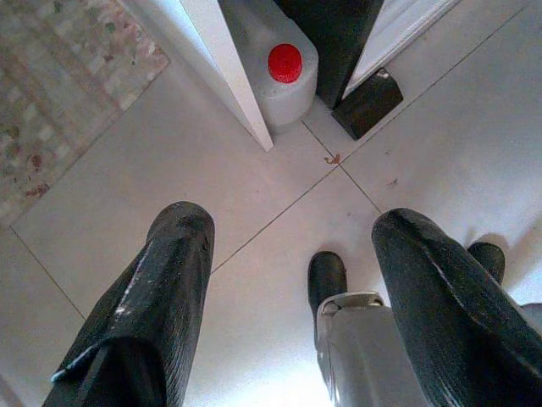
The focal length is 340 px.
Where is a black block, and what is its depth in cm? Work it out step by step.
Location: (366, 103)
Edges: (342, 127), (395, 80)
Span in the image = √((395 - 342)² + (127 - 80)²) = 71 px
Actual span ≈ 12.5 cm
Distance from the camera = focal length · actual span / span in the image = 340 · 12.5 / 71 = 59.9 cm
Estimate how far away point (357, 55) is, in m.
0.41
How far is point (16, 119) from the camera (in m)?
0.71
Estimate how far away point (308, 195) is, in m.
0.65
